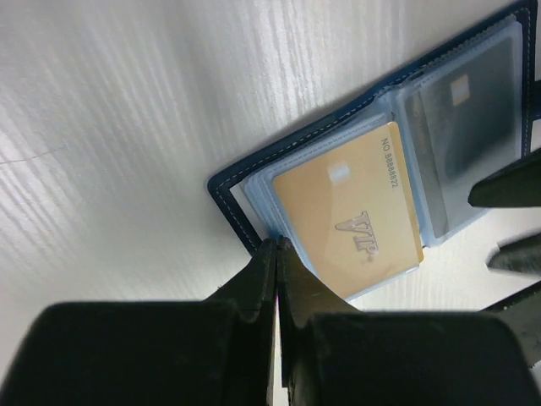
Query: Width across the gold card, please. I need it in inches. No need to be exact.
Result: Probably around 2 inches.
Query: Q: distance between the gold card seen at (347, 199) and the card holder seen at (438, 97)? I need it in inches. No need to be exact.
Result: approx 2 inches
